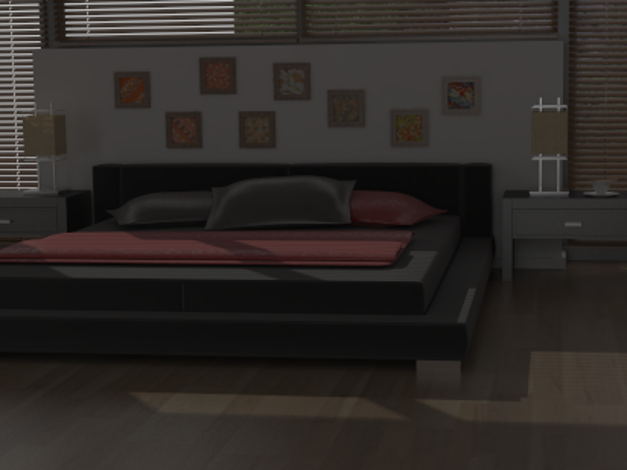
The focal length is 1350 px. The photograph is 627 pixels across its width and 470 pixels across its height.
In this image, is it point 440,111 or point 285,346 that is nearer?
point 285,346

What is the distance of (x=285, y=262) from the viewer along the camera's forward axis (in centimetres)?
536

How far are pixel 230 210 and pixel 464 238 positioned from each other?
128cm

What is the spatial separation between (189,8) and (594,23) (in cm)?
226

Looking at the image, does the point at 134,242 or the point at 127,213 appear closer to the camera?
the point at 134,242

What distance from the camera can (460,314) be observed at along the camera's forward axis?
4978mm

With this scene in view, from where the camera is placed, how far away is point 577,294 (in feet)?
21.0

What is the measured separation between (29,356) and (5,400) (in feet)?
2.25

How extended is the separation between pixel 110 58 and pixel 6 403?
327cm

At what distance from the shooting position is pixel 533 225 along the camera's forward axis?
6716 mm

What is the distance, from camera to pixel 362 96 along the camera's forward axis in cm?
721

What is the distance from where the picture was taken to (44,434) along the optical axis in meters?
4.16

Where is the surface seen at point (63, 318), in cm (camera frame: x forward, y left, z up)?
(506, 94, -31)

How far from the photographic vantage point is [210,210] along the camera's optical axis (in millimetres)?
6718

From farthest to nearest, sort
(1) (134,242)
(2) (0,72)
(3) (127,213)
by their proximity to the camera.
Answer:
1. (2) (0,72)
2. (3) (127,213)
3. (1) (134,242)

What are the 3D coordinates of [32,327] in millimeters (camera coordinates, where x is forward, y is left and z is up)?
(5083, 1053, -348)

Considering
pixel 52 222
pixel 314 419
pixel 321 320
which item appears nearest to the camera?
pixel 314 419

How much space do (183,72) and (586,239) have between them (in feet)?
7.85

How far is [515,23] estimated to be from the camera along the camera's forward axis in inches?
288

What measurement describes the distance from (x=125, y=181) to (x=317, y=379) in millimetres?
2829

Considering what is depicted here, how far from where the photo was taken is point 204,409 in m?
4.41

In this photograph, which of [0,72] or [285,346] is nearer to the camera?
[285,346]

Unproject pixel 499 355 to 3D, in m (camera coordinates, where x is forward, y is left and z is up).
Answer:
(5.13, -0.71, -0.46)
